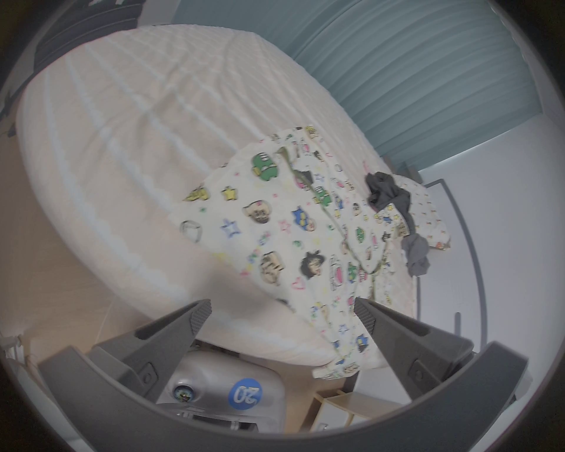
### Which is farther from the spot the photo was taken from, pixel <362, 185> or pixel <306, 267>?
A. pixel <362, 185>
B. pixel <306, 267>
A

### How far into the scene is pixel <184, 251>, counting from the camera?
A. 8.3 centimetres
B. 15.5 centimetres
B

### Depth to pixel <204, 159>, please.
A. 20.2 centimetres
B. 10.4 centimetres
A

### Could you estimate how far pixel <252, 273> is from the camera?
A. 13.6 centimetres
B. 9.5 centimetres
C. 19.5 centimetres
C

### Say the depth of pixel <308, 225>.
A. 46.7 centimetres
B. 28.1 centimetres
C. 77.6 centimetres
B

### Work out how far pixel <166, 230> is from the camera's viewpoint.
A. 2.7 centimetres
B. 8.4 centimetres
C. 4.7 centimetres
D. 14.8 centimetres
D

